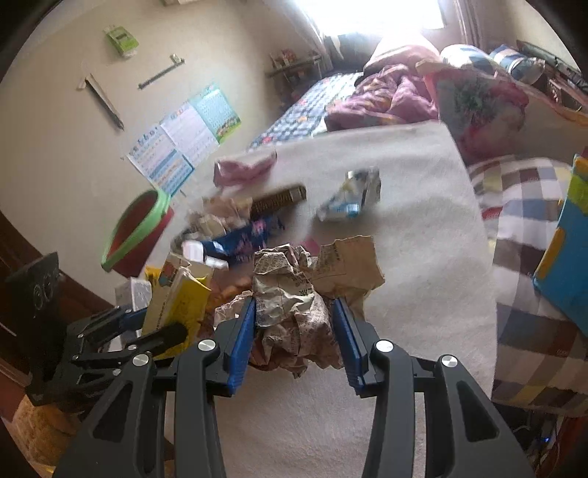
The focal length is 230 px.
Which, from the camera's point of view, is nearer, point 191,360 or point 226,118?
point 191,360

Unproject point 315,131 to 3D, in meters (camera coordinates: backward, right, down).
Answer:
(-1.138, 0.117, -0.648)

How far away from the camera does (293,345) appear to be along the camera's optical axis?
0.101 metres

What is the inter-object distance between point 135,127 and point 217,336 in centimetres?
193.0

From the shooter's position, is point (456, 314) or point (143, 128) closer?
point (456, 314)

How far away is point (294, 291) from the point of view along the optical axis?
0.378 feet

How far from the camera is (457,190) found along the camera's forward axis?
0.216 metres

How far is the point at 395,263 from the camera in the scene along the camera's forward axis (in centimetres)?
20.4

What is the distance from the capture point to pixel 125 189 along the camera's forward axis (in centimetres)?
131.9

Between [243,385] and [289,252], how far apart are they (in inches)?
5.96

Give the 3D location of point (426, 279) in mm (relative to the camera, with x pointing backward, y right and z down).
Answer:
(-181, 121, 29)

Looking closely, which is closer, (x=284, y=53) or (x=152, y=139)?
(x=152, y=139)

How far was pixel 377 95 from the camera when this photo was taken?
82.8cm

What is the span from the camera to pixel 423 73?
0.458 meters

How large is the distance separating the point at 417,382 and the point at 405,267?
0.500 feet

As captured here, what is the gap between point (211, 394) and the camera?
2.32 inches

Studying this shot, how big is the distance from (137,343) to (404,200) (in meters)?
0.300

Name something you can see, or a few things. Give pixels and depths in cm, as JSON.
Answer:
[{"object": "crumpled paper wad", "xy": [290, 294], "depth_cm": 11.3}, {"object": "red bin", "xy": [138, 232], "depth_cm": 37.8}]
